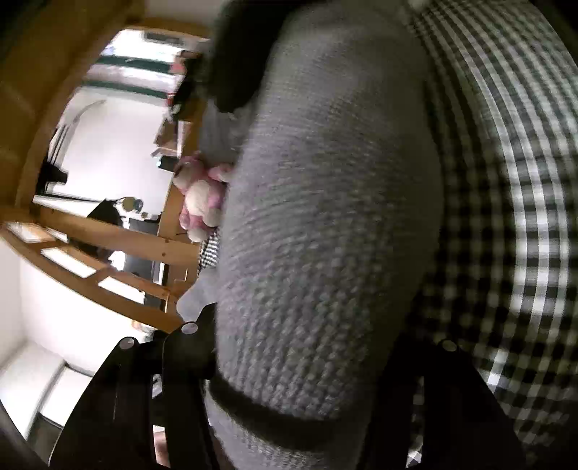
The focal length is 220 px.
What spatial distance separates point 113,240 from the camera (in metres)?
0.689

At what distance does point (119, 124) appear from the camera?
1.533 meters

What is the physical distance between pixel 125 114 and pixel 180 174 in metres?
1.770

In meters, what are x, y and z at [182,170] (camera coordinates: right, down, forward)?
(-0.398, -0.253, 0.747)

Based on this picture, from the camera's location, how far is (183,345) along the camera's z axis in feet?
0.237

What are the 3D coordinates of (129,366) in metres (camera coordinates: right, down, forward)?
(-0.057, 0.046, 0.054)

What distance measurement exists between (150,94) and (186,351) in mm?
2380

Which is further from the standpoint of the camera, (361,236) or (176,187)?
(176,187)

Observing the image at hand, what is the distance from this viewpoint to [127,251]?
0.730 m

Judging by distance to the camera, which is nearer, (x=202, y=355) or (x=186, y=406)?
(x=186, y=406)

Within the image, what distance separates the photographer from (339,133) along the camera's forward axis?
8.5 cm

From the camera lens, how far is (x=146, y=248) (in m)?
0.765

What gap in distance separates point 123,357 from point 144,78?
7.558 ft

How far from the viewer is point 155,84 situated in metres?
1.406

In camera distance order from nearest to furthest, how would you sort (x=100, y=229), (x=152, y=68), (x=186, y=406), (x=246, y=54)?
(x=186, y=406) < (x=246, y=54) < (x=100, y=229) < (x=152, y=68)

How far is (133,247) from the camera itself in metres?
0.737

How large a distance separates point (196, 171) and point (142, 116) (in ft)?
5.718

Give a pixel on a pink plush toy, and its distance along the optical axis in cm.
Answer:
[202,195], 71.8 cm
